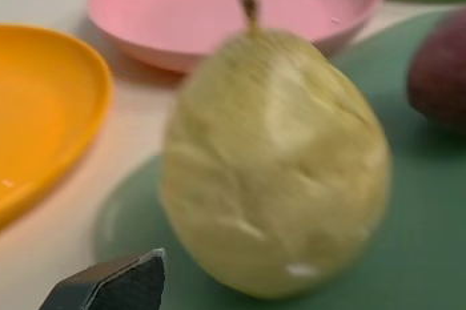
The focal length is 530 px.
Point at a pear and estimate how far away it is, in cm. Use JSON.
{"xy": [274, 166], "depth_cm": 13.9}
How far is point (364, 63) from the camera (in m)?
0.310
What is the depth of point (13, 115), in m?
0.281
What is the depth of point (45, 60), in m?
0.310
